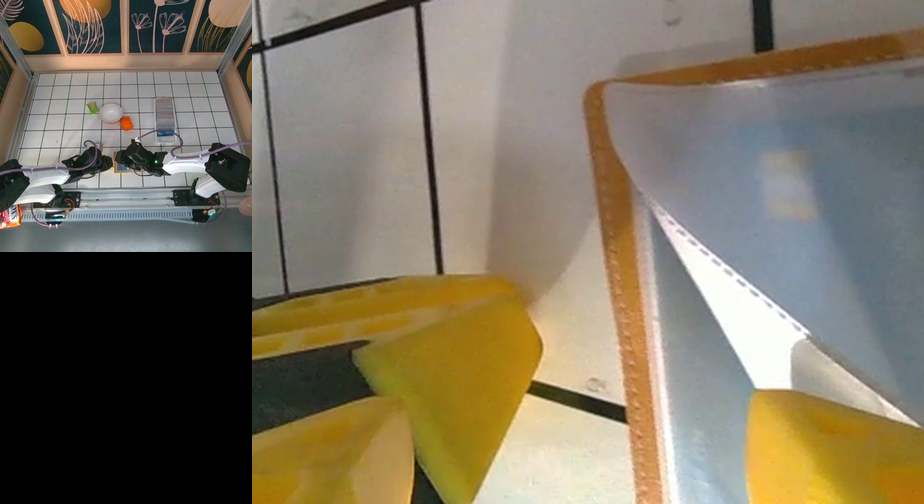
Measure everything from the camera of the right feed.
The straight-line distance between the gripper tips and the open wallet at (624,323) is 5 centimetres.
